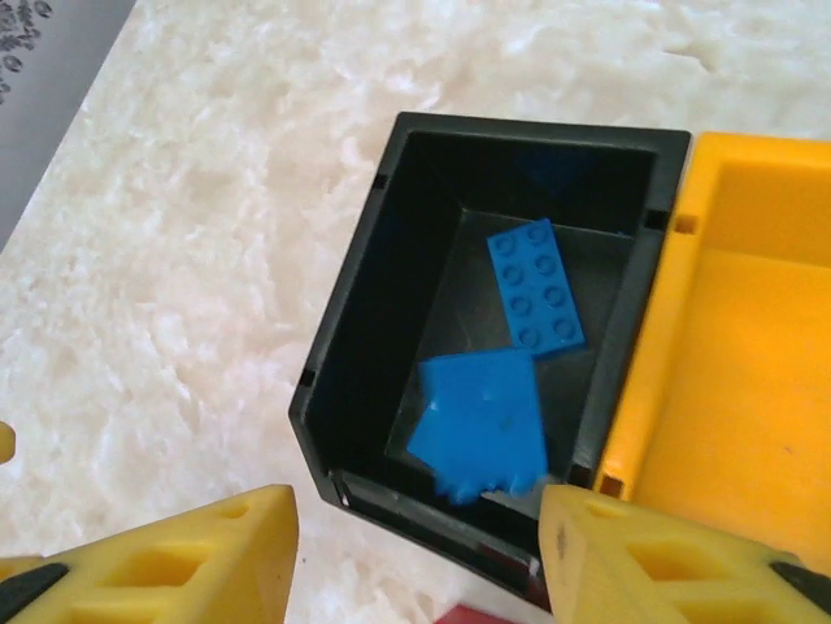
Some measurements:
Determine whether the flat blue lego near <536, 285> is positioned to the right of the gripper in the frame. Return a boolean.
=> True
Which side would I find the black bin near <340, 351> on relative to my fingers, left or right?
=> left
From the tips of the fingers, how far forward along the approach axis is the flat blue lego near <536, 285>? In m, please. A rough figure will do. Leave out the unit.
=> 0.15
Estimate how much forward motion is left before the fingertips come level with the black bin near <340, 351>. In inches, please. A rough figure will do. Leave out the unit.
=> 5
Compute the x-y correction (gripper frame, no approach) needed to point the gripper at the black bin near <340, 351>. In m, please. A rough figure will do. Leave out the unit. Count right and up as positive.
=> (-0.03, -0.04)
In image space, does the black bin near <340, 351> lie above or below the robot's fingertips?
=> Above
